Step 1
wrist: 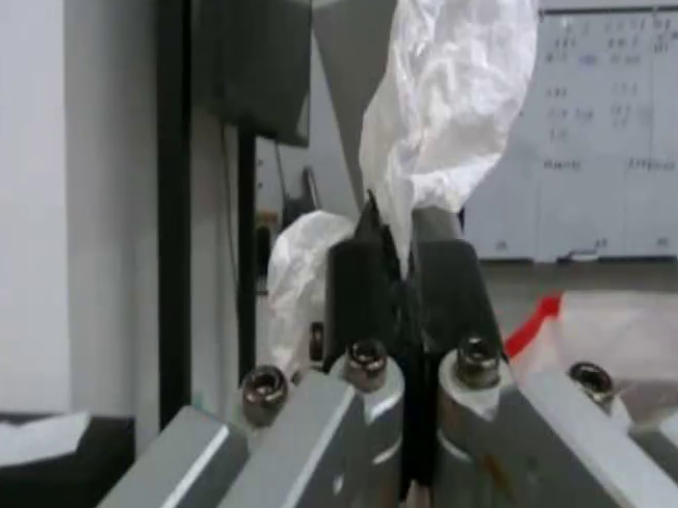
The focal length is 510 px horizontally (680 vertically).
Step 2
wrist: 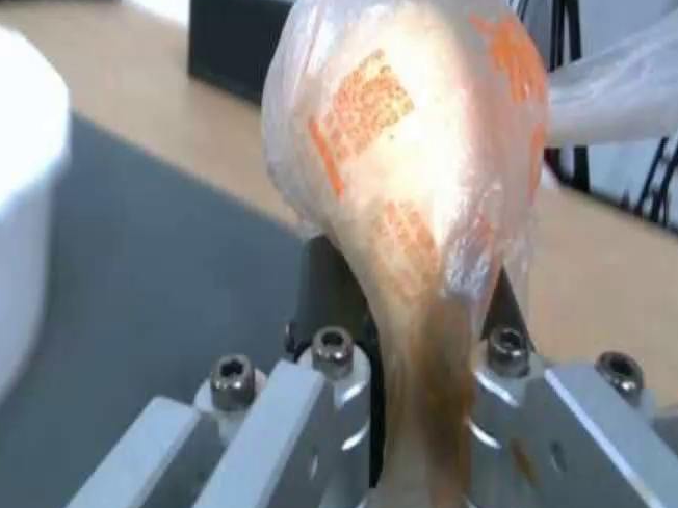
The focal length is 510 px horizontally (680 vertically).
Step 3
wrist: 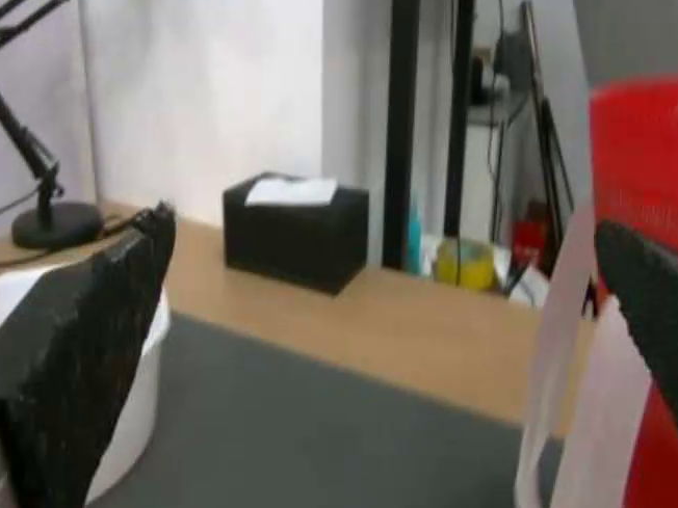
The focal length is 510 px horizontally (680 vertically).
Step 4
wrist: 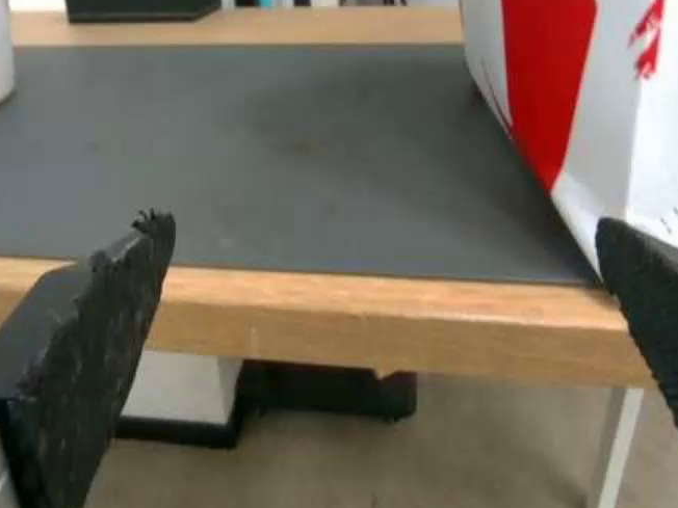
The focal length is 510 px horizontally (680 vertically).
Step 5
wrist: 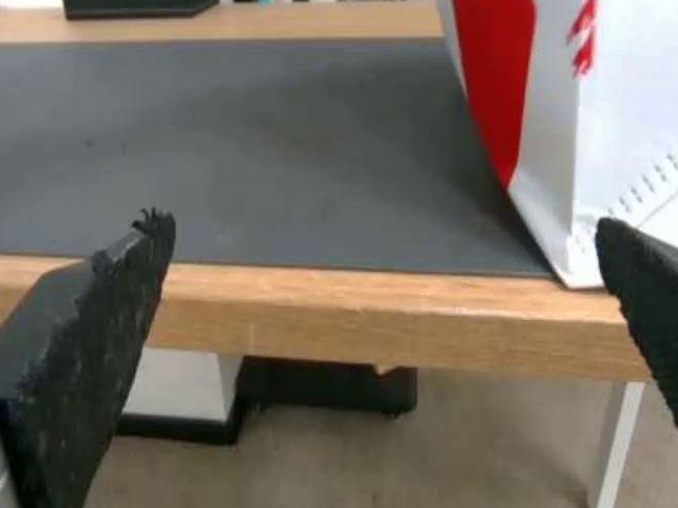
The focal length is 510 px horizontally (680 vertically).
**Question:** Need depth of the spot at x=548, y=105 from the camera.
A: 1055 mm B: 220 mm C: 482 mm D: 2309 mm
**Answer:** B: 220 mm

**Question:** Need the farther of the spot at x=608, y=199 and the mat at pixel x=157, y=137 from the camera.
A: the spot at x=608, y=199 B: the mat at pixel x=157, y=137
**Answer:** B: the mat at pixel x=157, y=137

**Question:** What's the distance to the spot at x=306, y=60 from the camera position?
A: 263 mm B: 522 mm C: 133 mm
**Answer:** B: 522 mm

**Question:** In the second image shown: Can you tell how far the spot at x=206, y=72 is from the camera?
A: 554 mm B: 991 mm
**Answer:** A: 554 mm

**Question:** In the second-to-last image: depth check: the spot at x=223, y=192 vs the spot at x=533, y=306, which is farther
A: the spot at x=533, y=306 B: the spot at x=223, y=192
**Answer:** B: the spot at x=223, y=192

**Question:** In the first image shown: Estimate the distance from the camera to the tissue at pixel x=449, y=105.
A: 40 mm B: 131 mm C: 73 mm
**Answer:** B: 131 mm

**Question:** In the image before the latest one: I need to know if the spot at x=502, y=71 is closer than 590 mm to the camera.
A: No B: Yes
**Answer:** B: Yes

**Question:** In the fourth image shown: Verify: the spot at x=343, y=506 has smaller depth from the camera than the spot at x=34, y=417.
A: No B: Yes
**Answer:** A: No

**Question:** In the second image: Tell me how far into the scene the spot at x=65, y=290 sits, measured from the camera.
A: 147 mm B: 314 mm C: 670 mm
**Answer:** B: 314 mm

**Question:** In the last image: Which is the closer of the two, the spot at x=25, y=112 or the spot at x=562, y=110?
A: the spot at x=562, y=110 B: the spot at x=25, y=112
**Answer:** A: the spot at x=562, y=110

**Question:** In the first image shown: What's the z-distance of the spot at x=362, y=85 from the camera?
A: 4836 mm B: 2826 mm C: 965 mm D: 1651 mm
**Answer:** D: 1651 mm

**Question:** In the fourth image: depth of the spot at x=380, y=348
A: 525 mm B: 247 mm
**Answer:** B: 247 mm

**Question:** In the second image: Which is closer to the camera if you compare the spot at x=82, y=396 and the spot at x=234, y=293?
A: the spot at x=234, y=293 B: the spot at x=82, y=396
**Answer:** B: the spot at x=82, y=396

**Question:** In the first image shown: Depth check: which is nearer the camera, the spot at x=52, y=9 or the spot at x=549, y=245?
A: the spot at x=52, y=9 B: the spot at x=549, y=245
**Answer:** A: the spot at x=52, y=9

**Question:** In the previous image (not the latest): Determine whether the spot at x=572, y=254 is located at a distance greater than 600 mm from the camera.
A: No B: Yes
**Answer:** A: No

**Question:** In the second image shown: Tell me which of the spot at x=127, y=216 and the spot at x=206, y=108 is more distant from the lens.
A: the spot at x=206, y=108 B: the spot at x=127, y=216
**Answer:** A: the spot at x=206, y=108

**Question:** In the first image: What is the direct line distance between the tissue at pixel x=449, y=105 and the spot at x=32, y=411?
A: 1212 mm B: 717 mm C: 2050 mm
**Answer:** B: 717 mm

